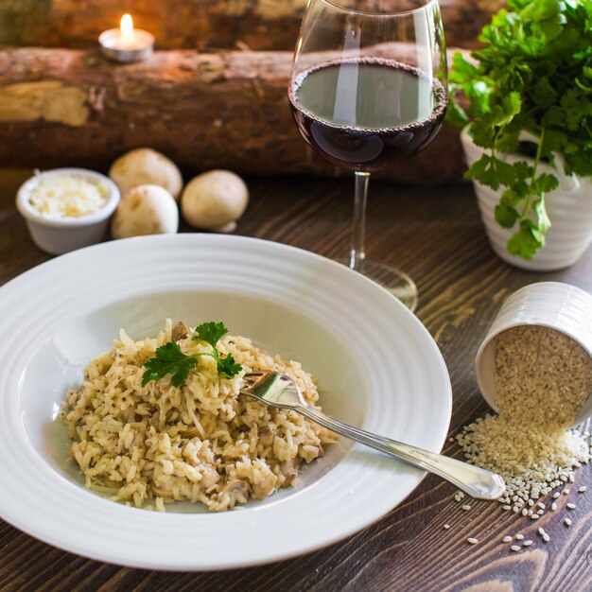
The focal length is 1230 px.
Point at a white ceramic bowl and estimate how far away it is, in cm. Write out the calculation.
Location: (67, 226)
Edge pixels: (26, 222), (116, 206)
Size in pixels = sqrt((116 - 26)**2 + (222 - 206)**2) = 91 px
Actual size ~ 6.5 cm
Distance from the camera = focal length * actual size / size in pixels = 1230 * 6.5 / 91 = 87.9 cm
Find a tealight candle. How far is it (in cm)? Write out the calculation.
Location: (127, 43)
Edge pixels: (98, 40), (153, 45)
Size in pixels = sqrt((153 - 98)**2 + (45 - 40)**2) = 55 px
Actual size ~ 4.3 cm
Distance from the camera = focal length * actual size / size in pixels = 1230 * 4.3 / 55 = 96.2 cm
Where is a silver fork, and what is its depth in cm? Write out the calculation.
Location: (410, 455)
Edge pixels: (246, 379), (501, 495)
Size in pixels = sqrt((501 - 246)**2 + (495 - 379)**2) = 280 px
Actual size ~ 15.2 cm
Distance from the camera = focal length * actual size / size in pixels = 1230 * 15.2 / 280 = 66.8 cm
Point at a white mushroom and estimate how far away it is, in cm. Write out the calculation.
Location: (146, 171)
Edge pixels: (111, 165), (182, 177)
Size in pixels = sqrt((182 - 111)**2 + (177 - 165)**2) = 72 px
Actual size ~ 5.4 cm
Distance from the camera = focal length * actual size / size in pixels = 1230 * 5.4 / 72 = 92.2 cm
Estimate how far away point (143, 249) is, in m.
0.788
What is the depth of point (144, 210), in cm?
87.6
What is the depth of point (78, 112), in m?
0.929
